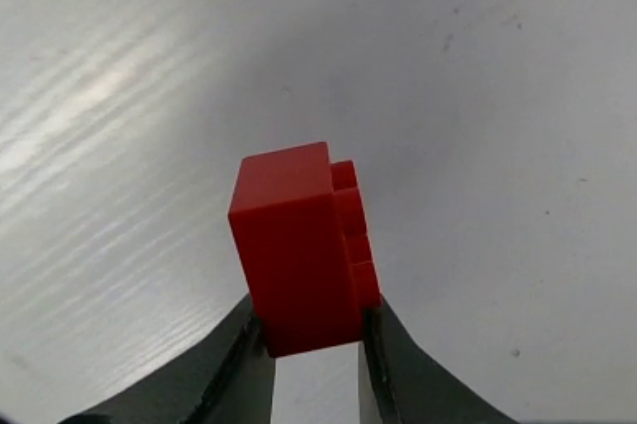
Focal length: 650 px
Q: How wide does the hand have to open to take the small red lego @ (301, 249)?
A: About 25 millimeters
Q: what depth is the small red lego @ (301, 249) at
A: About 121 millimeters
